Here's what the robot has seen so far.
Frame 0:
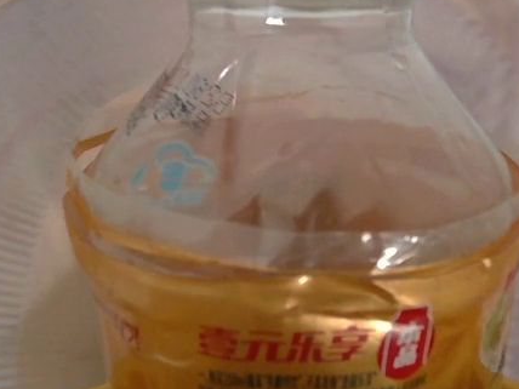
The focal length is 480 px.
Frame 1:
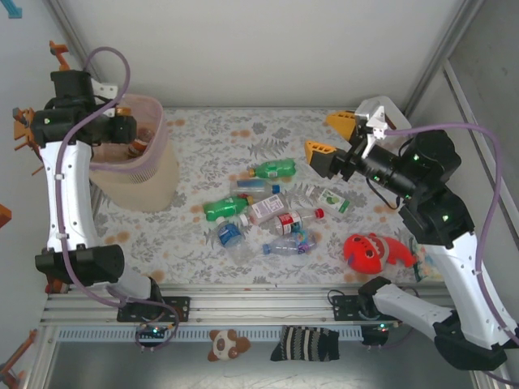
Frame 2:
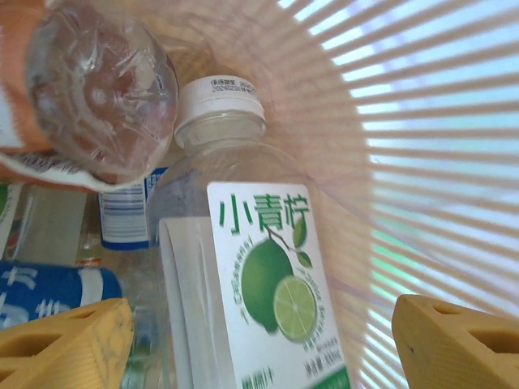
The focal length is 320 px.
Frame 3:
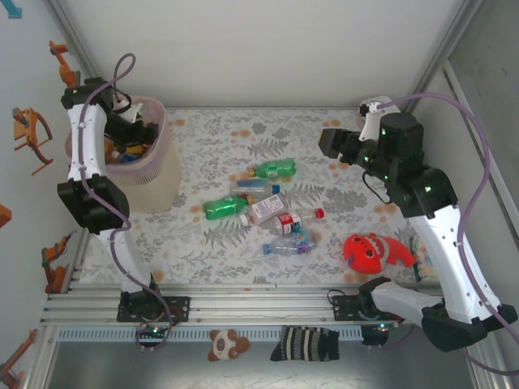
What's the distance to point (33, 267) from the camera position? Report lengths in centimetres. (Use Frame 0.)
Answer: 25.4 cm.
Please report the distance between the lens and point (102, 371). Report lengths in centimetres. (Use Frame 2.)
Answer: 7.8 cm.
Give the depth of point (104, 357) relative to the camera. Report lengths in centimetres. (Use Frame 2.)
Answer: 7.9 cm.
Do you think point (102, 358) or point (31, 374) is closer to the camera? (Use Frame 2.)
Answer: Point (31, 374).
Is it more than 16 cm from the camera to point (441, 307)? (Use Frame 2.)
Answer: No.
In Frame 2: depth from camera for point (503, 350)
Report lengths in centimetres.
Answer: 7.0 cm.
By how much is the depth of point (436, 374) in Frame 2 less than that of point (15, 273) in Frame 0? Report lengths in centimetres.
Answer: 17.0 cm.
